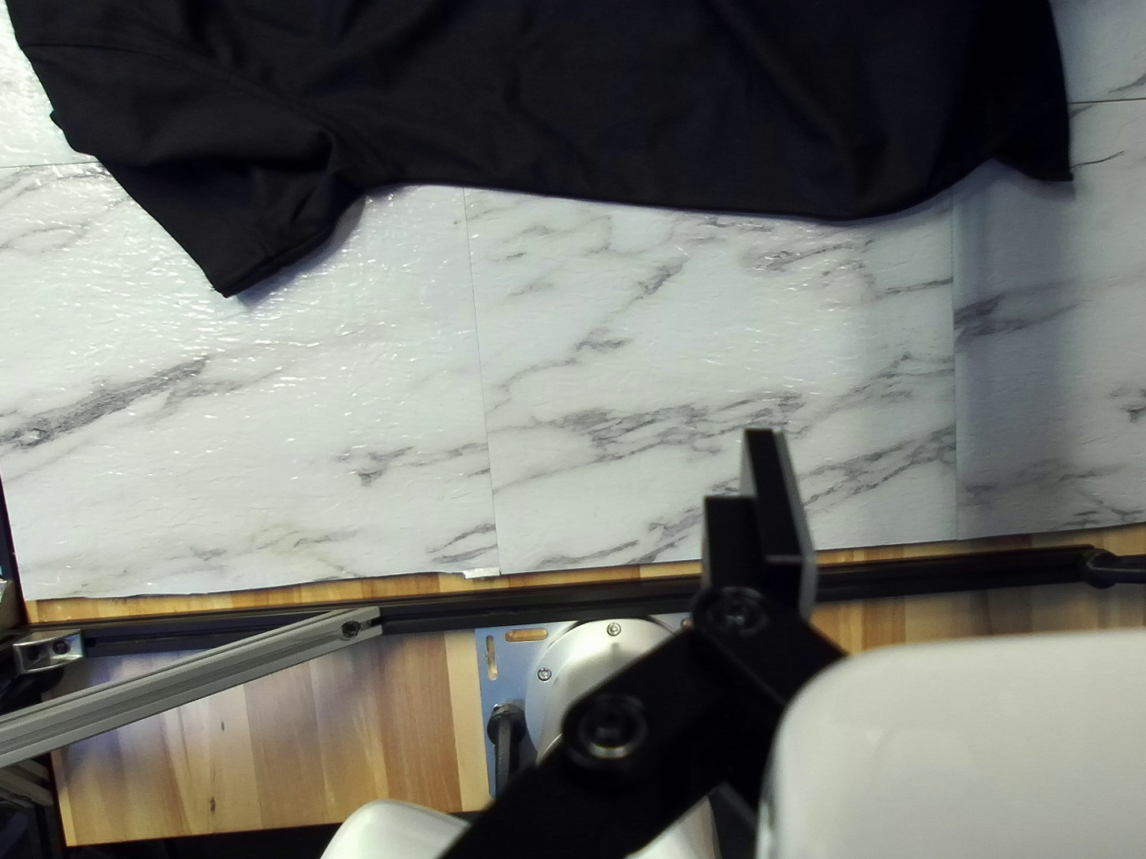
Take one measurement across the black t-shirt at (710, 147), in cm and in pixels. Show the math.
Real size ≈ 59.8 cm
Edge pixels: (75, 147), (1066, 147)
Size in pixels = 1066 - 75 = 991 px
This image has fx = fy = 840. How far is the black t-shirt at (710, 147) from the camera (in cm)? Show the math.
Depth = focal length · real size / size in pixels = 840 · 59.8 / 991 = 50.7 cm
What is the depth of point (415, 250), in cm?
52.4
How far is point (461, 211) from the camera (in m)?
0.522
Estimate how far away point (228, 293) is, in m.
0.514
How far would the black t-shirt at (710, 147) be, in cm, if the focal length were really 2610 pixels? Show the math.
Depth = focal length · real size / size in pixels = 2610 · 59.8 / 991 = 157.5 cm
